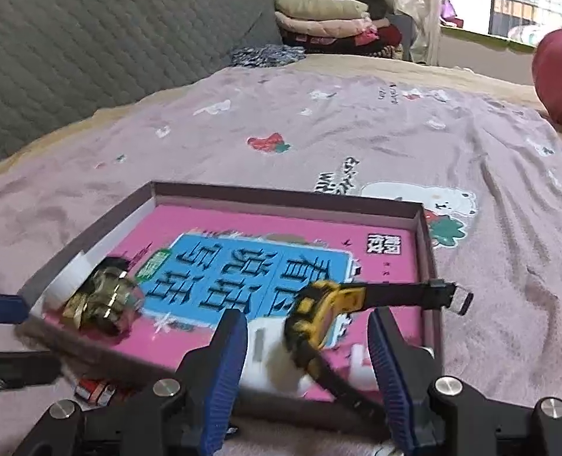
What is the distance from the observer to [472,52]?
2.277 m

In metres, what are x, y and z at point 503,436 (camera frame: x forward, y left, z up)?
(0.059, -0.048, -0.047)

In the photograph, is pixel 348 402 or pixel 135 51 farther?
pixel 135 51

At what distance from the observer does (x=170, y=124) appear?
0.666 m

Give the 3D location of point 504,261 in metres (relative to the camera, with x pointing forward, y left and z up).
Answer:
(0.302, -0.215, -0.033)

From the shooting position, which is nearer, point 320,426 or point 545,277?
point 320,426

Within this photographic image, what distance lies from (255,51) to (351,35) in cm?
61.1

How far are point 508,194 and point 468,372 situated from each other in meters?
0.296

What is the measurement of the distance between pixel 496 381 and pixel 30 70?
939 mm

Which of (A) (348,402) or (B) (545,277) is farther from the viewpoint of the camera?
(B) (545,277)

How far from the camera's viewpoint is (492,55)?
2228mm

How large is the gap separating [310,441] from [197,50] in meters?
1.292

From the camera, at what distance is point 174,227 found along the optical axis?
0.367 metres

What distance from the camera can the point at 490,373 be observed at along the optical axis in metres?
0.197

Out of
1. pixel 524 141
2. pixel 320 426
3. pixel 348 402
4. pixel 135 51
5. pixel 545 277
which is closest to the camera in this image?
pixel 348 402

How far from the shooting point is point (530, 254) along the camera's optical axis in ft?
0.985

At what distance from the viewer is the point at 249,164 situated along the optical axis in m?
0.513

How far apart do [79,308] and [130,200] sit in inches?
6.49

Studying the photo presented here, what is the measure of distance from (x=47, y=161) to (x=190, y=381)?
0.569 m

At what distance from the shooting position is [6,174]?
45.7 cm

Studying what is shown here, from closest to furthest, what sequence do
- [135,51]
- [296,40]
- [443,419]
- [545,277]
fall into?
1. [443,419]
2. [545,277]
3. [135,51]
4. [296,40]

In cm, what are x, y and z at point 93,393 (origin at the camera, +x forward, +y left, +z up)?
(20.0, 12.7, -11.0)

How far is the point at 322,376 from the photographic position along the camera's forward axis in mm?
157
